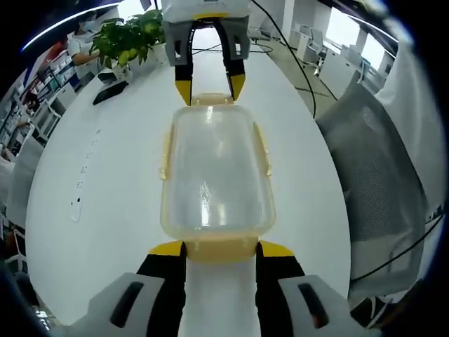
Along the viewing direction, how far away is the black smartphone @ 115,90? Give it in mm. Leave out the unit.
406

